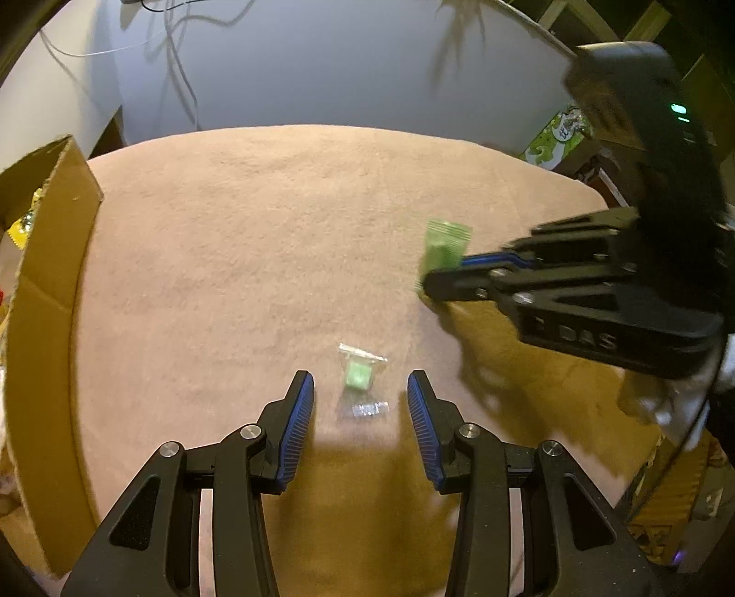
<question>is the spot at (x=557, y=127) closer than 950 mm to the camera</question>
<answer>yes</answer>
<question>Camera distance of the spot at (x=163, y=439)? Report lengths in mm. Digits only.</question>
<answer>104</answer>
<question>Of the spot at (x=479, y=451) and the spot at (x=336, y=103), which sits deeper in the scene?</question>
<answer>spot at (x=336, y=103)</answer>
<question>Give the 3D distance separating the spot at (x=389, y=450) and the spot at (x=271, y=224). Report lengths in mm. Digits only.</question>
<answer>143</answer>
